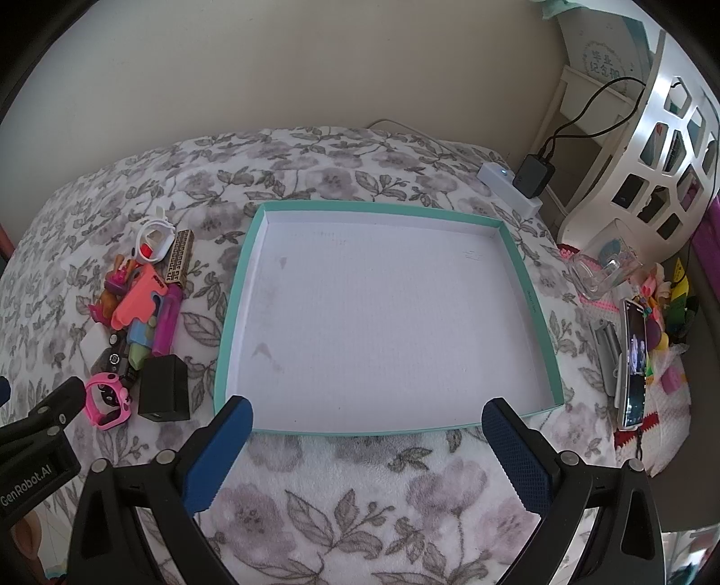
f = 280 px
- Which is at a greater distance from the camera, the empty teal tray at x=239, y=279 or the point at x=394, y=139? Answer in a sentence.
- Of the empty teal tray at x=239, y=279 and the point at x=394, y=139, the one farther from the camera is the point at x=394, y=139.
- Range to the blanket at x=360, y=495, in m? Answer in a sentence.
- Along the camera's viewing axis, the blanket at x=360, y=495 is 0.181 m out.
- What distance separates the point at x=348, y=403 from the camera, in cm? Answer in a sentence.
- The estimated depth of the point at x=348, y=403 from the camera is 21.5 cm.
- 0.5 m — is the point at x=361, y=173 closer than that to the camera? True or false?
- true
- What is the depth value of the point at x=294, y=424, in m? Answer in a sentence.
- Measured from the camera, the point at x=294, y=424 is 0.203 m away.
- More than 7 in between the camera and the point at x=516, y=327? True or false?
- true
